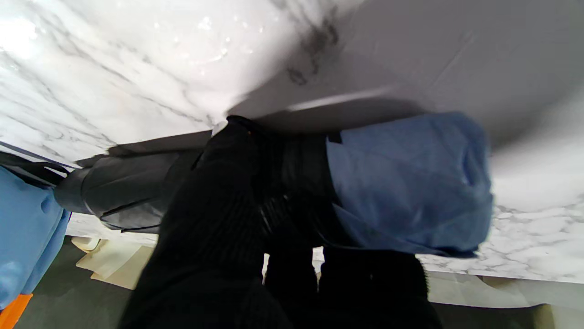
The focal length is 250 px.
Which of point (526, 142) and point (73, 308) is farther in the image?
point (73, 308)

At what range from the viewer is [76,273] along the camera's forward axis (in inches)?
35.36

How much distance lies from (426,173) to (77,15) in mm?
119

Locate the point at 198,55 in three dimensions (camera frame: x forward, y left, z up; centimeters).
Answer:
(8.4, 3.0, 4.0)

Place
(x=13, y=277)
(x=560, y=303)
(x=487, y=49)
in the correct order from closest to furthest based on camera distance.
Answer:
(x=487, y=49) → (x=13, y=277) → (x=560, y=303)

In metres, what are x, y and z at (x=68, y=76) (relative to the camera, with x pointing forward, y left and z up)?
(0.102, 0.091, 0.041)

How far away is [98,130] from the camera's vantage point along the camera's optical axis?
140mm

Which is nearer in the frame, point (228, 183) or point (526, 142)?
point (228, 183)

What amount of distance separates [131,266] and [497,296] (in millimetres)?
1049

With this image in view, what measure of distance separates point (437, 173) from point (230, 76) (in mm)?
77

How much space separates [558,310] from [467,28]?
2.488ft

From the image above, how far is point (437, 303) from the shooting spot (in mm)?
566

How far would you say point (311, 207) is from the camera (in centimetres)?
9.1

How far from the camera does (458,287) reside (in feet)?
1.853

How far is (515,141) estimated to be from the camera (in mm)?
99

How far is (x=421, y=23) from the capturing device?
0.211 ft

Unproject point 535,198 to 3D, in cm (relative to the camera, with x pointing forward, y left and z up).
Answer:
(13.7, -13.9, -1.4)

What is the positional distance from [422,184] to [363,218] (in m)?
0.021

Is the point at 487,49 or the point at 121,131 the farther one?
the point at 121,131

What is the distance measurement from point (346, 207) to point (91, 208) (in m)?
0.162

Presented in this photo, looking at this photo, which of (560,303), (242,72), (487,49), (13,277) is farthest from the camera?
(560,303)

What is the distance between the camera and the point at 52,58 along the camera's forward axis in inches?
3.73

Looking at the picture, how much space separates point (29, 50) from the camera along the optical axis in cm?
9.2
